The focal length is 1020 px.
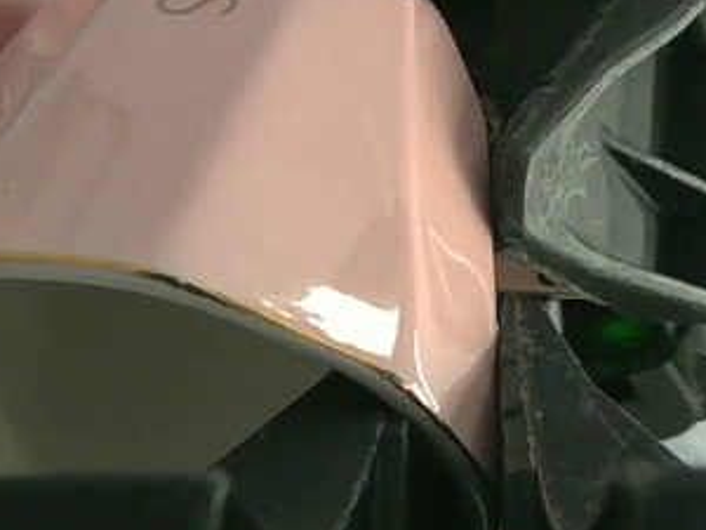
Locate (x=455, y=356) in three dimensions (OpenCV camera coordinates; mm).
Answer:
(11, 9, 106)

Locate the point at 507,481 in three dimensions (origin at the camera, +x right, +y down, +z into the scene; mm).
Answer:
(12, 16, 77)

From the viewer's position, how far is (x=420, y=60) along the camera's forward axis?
0.451 ft

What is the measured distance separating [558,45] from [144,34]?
12.4 centimetres

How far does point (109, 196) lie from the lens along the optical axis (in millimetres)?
96

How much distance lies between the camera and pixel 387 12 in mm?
140

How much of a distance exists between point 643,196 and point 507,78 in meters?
0.052

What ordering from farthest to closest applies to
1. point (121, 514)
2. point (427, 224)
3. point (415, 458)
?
point (427, 224), point (415, 458), point (121, 514)

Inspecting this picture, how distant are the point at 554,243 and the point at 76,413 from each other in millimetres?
69

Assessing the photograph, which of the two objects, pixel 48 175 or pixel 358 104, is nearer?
pixel 48 175

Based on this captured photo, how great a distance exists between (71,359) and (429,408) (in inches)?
2.62

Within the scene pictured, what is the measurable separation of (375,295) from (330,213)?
0.034ft

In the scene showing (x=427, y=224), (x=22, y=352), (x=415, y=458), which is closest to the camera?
(x=415, y=458)

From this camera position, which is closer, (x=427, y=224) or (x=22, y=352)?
(x=427, y=224)

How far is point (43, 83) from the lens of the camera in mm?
115

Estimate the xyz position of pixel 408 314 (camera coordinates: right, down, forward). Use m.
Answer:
(0.006, 0.005, 0.102)

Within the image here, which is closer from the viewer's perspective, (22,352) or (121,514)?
(121,514)

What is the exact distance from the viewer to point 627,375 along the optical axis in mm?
336

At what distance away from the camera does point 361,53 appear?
12.8cm

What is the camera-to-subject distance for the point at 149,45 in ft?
0.392

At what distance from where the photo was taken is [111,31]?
0.123 metres

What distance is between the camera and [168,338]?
14.9 centimetres
